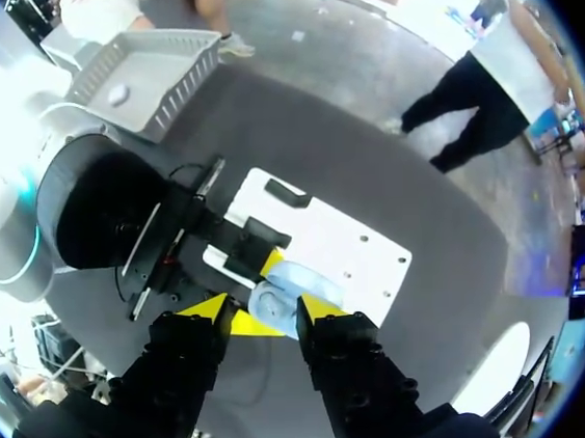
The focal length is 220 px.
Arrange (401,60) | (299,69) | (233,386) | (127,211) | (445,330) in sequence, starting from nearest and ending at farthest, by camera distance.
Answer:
(127,211) < (233,386) < (445,330) < (299,69) < (401,60)

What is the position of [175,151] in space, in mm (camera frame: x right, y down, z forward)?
(-191, -113, 313)

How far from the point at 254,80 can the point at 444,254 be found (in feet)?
1.572

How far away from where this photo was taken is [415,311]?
12.51 inches

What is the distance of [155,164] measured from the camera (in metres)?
0.307

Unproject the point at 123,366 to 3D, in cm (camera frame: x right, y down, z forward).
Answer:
(-30.9, 28.4, 24.8)

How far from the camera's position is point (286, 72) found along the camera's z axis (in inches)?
46.56

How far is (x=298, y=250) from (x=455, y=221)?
12.64 inches

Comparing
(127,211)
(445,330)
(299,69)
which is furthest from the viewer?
(299,69)

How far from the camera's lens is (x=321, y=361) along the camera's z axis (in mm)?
68

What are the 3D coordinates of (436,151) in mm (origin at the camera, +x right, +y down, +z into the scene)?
(969, -444, 1182)

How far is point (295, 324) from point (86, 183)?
0.130 metres

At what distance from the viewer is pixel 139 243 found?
11.0 centimetres

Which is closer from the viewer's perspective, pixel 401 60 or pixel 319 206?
pixel 319 206

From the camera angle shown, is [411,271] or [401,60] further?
[401,60]

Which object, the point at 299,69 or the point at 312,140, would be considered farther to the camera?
the point at 299,69

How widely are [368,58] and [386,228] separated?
63.41 inches

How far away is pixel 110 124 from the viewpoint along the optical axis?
0.822 ft

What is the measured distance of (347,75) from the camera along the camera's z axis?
4.008 ft

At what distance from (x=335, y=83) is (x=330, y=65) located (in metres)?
0.182

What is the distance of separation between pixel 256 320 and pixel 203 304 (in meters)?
0.048

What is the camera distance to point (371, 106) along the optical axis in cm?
119.5

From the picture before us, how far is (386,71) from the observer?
1.266 m
